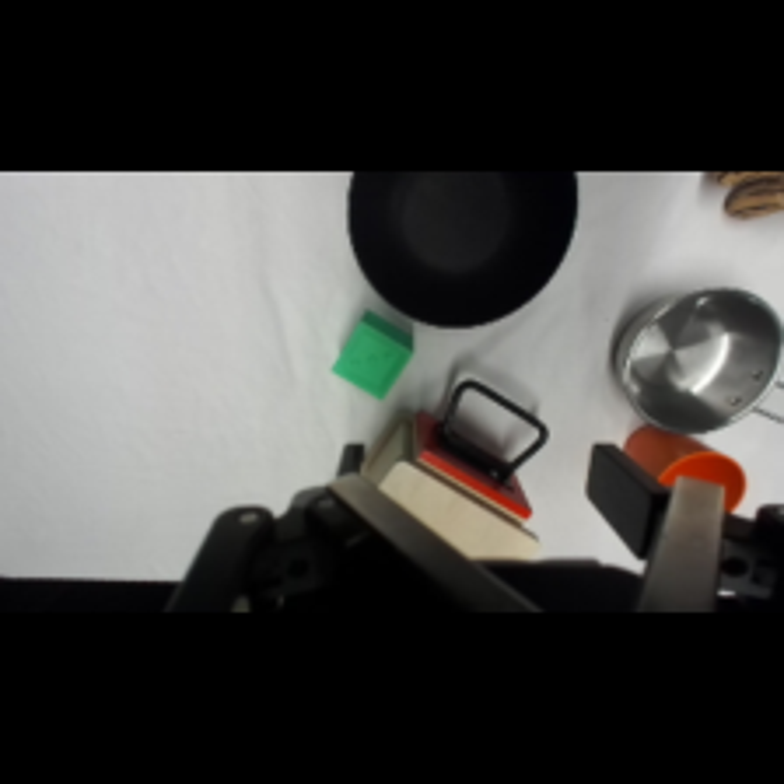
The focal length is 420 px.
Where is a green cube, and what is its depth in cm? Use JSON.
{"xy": [376, 355], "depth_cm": 38.5}
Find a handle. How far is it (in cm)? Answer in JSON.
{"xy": [502, 470], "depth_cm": 40.7}
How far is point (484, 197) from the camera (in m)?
0.38
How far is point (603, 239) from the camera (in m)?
0.39
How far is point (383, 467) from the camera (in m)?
0.40
